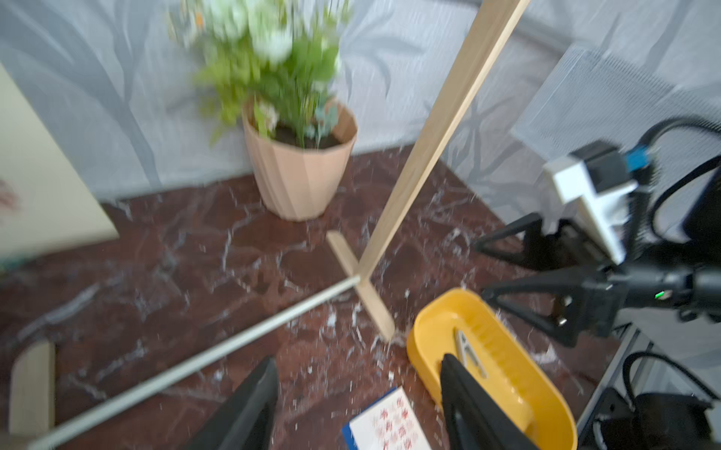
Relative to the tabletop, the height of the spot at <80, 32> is 235 mm.
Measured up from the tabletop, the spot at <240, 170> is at 0 mm.
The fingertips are 323 mm off the tabletop.
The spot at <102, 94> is 157 mm above the tabletop.
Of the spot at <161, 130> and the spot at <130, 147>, the spot at <130, 147> is lower.
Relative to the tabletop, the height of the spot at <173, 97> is 148 mm.
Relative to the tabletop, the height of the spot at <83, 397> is 0 mm.
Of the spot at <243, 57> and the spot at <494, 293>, the spot at <243, 57> is higher.
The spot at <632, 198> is 342 mm above the tabletop.
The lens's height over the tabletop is 425 mm.
